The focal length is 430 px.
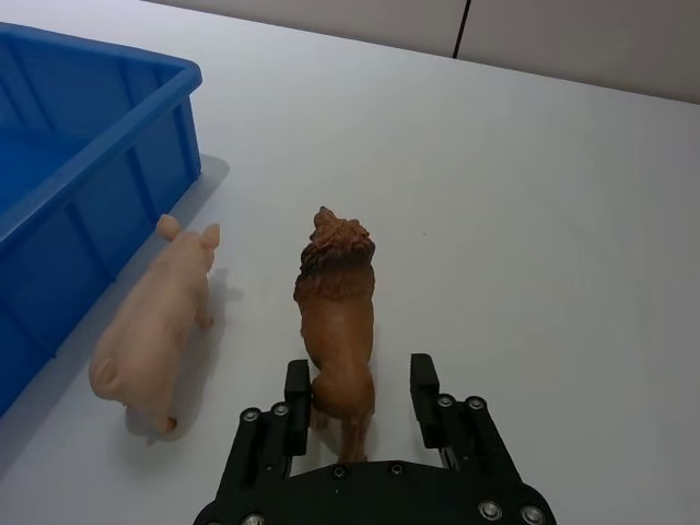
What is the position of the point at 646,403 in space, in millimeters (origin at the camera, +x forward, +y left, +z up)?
(202, -142, -66)

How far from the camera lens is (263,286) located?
0.23 meters

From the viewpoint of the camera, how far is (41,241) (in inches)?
6.70

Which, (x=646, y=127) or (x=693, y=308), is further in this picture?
(x=646, y=127)

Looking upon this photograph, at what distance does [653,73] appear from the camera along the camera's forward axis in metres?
0.43

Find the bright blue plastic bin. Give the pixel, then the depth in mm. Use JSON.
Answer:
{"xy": [98, 174], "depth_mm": 189}

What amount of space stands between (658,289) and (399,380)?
17.4 cm

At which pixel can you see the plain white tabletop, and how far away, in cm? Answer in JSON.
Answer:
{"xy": [524, 218], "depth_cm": 28.9}

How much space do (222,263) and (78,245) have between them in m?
0.07

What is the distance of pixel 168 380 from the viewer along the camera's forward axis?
0.523 feet

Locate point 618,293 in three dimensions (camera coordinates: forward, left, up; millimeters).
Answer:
(250, -158, -18)

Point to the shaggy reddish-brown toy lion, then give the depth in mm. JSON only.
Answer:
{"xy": [335, 294], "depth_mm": 168}

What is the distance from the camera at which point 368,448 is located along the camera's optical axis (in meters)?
0.18

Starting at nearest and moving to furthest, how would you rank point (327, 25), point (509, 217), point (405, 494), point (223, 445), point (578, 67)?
point (405, 494)
point (223, 445)
point (509, 217)
point (578, 67)
point (327, 25)

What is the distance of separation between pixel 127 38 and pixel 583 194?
447 millimetres

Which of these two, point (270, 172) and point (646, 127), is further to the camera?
point (646, 127)

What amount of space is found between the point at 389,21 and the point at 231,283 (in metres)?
0.37

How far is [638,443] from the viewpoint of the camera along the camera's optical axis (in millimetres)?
188

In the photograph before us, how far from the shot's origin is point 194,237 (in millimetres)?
193

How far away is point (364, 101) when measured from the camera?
382 millimetres

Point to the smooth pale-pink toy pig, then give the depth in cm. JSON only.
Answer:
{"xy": [154, 329], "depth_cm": 15.5}
